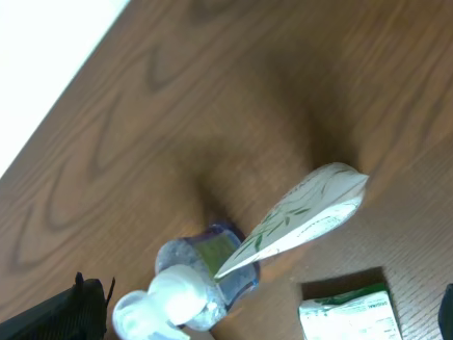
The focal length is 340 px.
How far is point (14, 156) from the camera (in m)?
0.448
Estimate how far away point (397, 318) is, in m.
0.323
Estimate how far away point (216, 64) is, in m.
0.360
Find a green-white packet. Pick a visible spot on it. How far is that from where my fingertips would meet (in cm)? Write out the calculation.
Where the fingertips would meet: pixel (271, 309), depth: about 9.5 cm
Green-white packet: pixel (348, 320), depth: about 30.5 cm
Forward = object depth - fingertip depth = 30.5 - 9.5 = 21.0 cm
Right of the fingertips: about 6.9 cm
Down from the fingertips: about 8.8 cm
Total distance = sqrt(forward^2 + right^2 + down^2) = sqrt(21.0^2 + 6.9^2 + 8.8^2) = 23.8 cm
